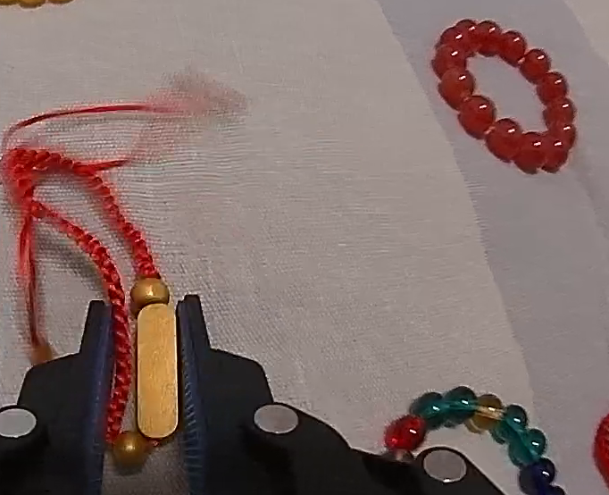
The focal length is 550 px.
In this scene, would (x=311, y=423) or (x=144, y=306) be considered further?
(x=144, y=306)

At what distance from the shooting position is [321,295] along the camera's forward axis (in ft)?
0.457

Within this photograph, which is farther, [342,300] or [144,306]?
[342,300]

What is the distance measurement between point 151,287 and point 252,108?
0.227ft

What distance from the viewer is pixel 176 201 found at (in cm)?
13.7

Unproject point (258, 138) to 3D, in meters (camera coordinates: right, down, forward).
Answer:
(-0.013, -0.031, 0.156)

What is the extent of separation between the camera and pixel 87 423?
0.256 ft

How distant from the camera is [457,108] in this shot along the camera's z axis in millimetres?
193

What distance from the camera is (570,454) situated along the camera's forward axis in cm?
14.4

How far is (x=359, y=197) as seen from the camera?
0.158 metres

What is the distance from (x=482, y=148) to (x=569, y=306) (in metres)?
0.062

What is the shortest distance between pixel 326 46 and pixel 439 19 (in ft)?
0.225

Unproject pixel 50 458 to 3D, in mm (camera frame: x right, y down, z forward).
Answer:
(-35, 32, 70)

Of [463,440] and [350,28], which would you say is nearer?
[463,440]

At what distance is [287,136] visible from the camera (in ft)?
0.524

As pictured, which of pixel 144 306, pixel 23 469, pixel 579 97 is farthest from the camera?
pixel 579 97

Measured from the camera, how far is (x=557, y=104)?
0.217m

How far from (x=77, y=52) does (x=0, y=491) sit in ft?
0.441

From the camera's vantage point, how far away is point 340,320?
0.138 m

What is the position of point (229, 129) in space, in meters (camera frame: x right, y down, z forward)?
(-0.021, -0.034, 0.154)

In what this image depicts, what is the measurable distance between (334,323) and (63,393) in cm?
7.2

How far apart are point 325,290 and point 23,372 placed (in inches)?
2.97

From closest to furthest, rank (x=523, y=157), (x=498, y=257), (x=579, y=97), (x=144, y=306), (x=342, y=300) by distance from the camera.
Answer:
(x=144, y=306) → (x=342, y=300) → (x=498, y=257) → (x=523, y=157) → (x=579, y=97)
